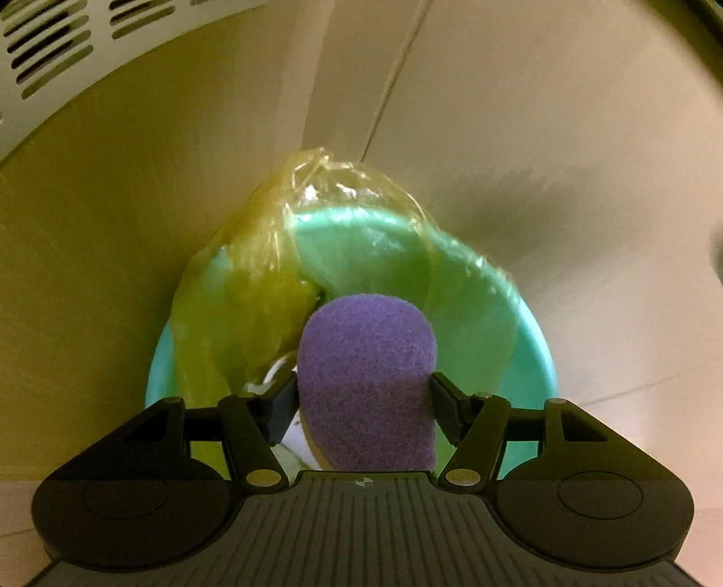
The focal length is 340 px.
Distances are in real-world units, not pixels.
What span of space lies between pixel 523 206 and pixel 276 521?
0.804 feet

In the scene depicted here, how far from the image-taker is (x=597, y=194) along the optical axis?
187 mm

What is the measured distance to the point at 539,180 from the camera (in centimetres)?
20.4

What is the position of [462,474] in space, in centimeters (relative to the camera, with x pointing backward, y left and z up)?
(-6.2, -2.1, -3.8)

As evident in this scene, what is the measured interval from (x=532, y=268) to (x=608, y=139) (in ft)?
0.430

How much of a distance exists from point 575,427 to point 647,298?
9.43 inches

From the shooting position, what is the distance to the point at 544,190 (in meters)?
0.207

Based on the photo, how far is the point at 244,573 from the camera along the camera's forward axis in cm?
3.7

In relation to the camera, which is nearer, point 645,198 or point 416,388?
point 416,388

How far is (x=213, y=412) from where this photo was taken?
0.286 feet

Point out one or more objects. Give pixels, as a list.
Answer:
- green bin [533, 361]
- purple sponge [367, 361]
- white vent grille [54, 40]
- yellow-green plastic liner [253, 289]

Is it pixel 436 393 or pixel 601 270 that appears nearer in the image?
pixel 436 393

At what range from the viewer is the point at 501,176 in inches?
8.54

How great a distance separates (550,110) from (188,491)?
24.6cm

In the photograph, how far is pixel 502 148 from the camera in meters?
0.201

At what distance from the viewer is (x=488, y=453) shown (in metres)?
0.069

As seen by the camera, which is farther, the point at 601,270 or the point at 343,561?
the point at 601,270

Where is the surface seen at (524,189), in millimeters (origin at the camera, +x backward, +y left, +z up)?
(-215, -115, 77)
